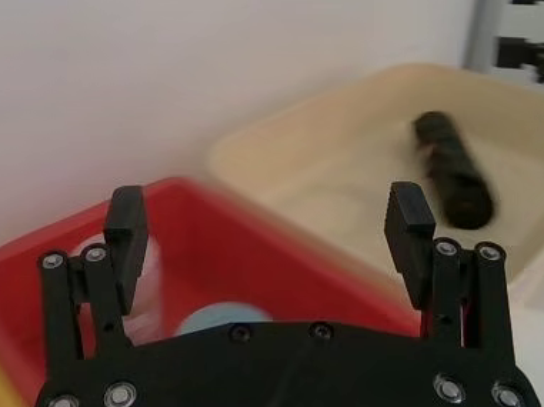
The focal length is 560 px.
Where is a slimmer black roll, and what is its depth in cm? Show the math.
Location: (467, 203)
Edges: (430, 179), (473, 162)
Span in pixels = √((473 - 430)² + (179 - 162)²) = 46 px
True span ≈ 4.5 cm
Distance from the camera = focal length · true span / span in pixels = 560 · 4.5 / 46 = 54.8 cm
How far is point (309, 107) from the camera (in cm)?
58.4
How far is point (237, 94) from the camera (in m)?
0.528
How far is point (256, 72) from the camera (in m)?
0.536
